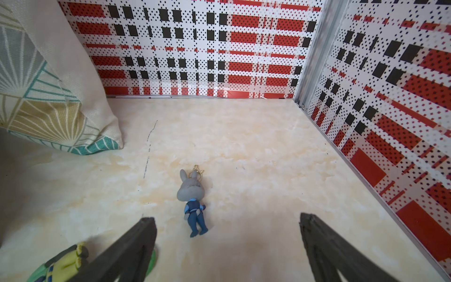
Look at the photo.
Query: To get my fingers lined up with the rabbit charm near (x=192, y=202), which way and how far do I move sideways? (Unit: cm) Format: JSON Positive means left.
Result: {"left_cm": 4.3}
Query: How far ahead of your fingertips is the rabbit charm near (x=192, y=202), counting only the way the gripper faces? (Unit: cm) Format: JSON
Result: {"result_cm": 7.7}
